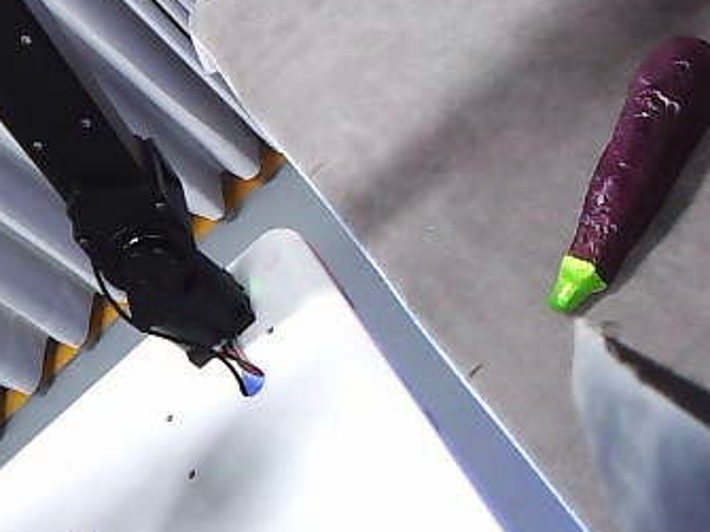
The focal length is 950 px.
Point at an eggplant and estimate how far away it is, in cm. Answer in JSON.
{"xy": [672, 90], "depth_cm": 51.0}
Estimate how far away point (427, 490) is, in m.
0.503
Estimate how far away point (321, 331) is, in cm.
60.5
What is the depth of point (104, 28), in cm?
165.0
